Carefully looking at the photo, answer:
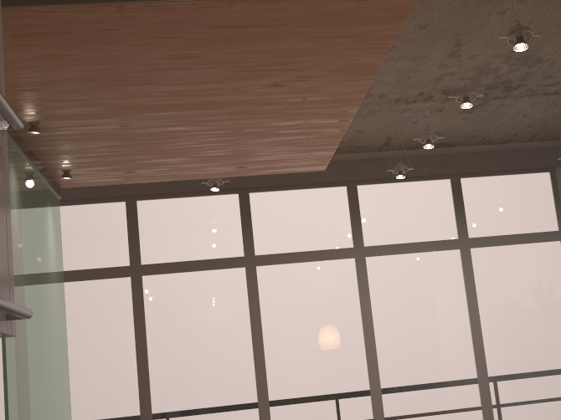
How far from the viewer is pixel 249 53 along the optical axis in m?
2.87

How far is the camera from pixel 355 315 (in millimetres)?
6706

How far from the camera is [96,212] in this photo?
6699 millimetres

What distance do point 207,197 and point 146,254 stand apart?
2.50ft

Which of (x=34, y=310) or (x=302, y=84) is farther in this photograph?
(x=34, y=310)

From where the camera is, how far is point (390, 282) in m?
6.80

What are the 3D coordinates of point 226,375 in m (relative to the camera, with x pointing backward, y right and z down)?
(-6.48, -0.48, 1.46)

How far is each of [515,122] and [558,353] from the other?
2200mm

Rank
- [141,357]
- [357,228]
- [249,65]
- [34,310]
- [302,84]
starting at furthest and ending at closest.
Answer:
[357,228], [141,357], [34,310], [302,84], [249,65]

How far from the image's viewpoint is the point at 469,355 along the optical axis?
22.0ft

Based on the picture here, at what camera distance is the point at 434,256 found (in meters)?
6.90

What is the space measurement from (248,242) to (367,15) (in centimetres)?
427

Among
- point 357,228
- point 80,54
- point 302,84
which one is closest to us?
point 80,54

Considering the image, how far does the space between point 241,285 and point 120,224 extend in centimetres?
122

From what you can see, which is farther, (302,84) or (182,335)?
(182,335)

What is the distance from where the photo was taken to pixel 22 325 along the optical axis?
3232 mm

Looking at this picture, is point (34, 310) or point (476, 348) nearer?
point (34, 310)

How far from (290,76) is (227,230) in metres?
3.76

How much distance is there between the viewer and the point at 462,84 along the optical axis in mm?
5574

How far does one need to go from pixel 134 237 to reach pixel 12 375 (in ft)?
12.1

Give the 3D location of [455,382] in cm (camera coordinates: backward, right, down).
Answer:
(-665, 161, 159)

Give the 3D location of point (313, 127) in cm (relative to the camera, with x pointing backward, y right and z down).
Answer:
(-379, 17, -42)

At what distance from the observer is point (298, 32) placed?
273cm
